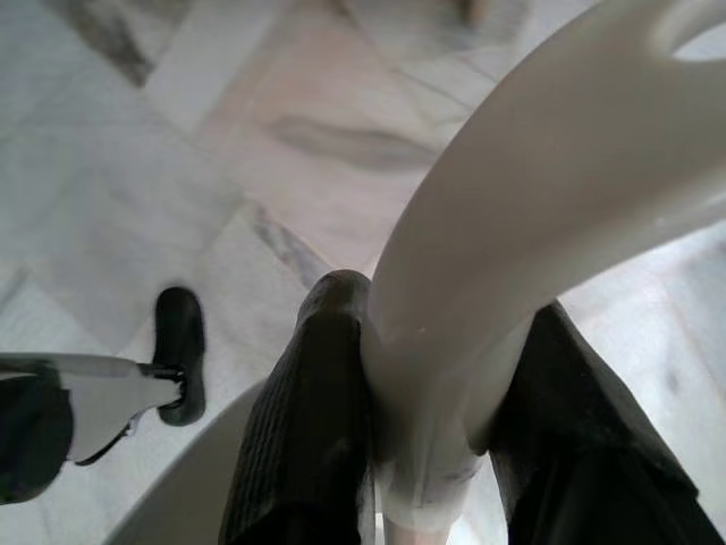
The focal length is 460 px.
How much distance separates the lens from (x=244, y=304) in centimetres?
66.3

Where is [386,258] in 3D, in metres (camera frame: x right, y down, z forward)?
(0.003, -0.001, 0.068)

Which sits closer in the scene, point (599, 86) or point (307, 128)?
point (599, 86)

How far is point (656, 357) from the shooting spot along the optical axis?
2.091 feet

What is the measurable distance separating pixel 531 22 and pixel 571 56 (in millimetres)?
638

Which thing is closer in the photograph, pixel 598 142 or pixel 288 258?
pixel 598 142

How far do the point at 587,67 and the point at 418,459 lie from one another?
0.07 metres

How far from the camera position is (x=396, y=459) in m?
0.07

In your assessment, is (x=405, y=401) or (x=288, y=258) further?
(x=288, y=258)

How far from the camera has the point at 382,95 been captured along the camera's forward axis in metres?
0.63

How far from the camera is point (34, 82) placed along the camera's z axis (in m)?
0.76

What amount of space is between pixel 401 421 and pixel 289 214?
0.60 meters

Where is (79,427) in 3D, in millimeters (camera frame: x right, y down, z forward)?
(-252, 144, 404)

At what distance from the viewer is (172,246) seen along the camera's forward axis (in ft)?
2.19

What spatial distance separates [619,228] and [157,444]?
0.77 metres

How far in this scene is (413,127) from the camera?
2.078 feet

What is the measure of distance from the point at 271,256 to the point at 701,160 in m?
0.62

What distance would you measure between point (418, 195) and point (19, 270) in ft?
2.69

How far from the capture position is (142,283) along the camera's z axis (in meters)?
0.68

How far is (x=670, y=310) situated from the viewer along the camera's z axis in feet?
2.08

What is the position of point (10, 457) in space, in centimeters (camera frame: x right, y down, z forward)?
(-25.9, 14.1, 33.5)
